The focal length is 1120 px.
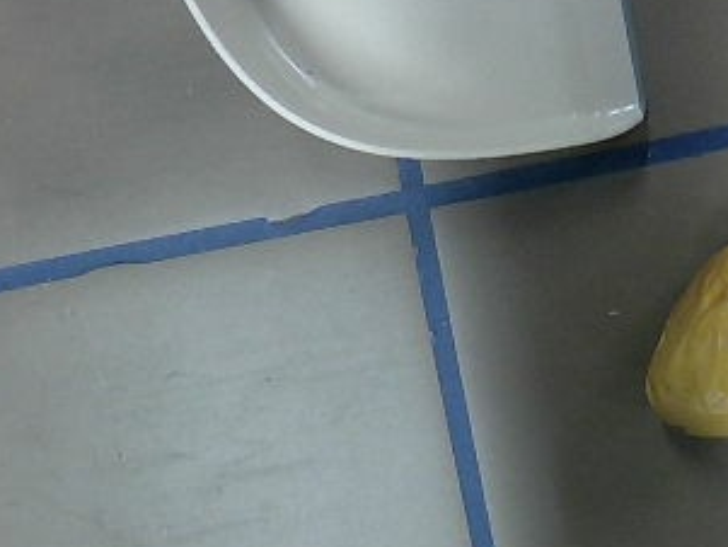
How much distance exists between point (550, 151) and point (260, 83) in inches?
4.99

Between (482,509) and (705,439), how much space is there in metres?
0.10

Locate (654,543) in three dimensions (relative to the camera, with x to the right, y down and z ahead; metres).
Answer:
(0.128, 0.119, 0.478)

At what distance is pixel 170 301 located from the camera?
0.49m

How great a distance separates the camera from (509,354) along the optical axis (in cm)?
48.2

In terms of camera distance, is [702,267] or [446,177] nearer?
[702,267]

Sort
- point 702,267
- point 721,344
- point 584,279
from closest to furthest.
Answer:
point 721,344 < point 702,267 < point 584,279

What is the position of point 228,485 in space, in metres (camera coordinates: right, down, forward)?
(-0.060, 0.094, 0.494)

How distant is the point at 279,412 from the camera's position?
0.49m

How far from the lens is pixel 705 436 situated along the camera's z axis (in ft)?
1.46

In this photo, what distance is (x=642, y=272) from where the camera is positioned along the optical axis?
477 mm

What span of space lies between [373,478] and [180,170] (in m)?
0.16

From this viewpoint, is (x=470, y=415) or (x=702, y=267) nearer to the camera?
(x=702, y=267)

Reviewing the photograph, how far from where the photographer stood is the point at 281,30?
0.47 metres

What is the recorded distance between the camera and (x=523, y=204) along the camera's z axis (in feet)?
1.58

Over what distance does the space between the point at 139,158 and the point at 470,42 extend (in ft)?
0.49

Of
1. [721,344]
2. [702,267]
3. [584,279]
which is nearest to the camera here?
[721,344]

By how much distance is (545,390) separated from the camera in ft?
1.58

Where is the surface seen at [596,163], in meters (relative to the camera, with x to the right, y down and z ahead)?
(0.099, -0.047, 0.476)

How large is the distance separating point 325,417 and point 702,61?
22.1 cm

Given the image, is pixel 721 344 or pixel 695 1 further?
pixel 695 1

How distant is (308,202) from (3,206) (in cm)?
13.2

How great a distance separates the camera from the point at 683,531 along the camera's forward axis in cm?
47.7
